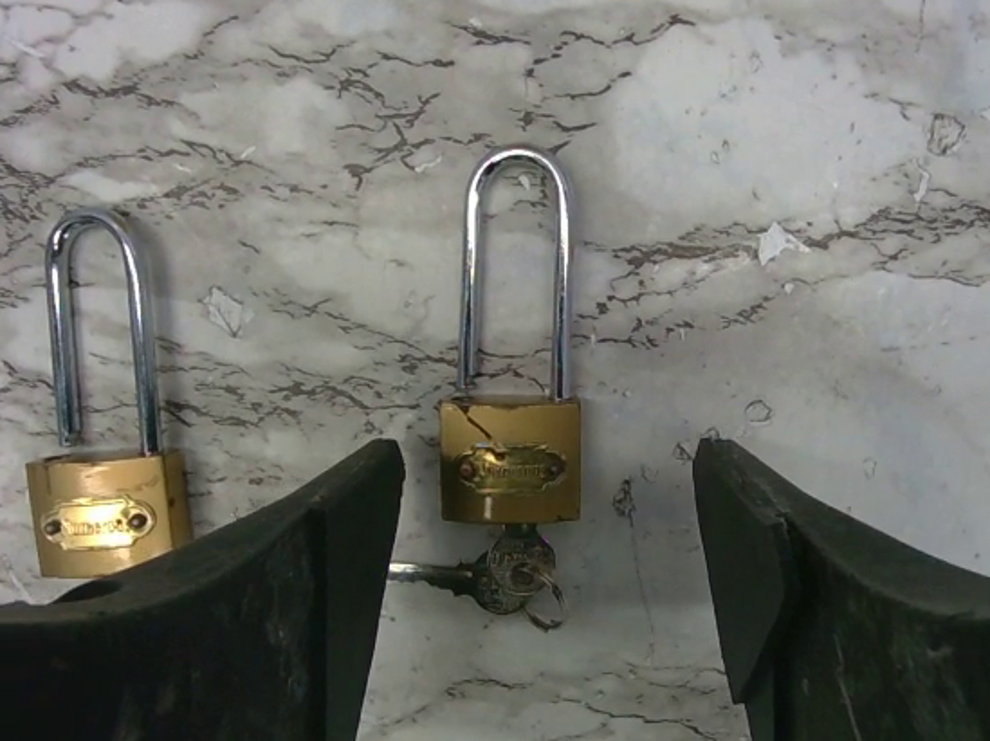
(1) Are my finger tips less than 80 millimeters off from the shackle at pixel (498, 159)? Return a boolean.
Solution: True
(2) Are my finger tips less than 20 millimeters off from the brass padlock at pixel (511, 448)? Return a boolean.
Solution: True
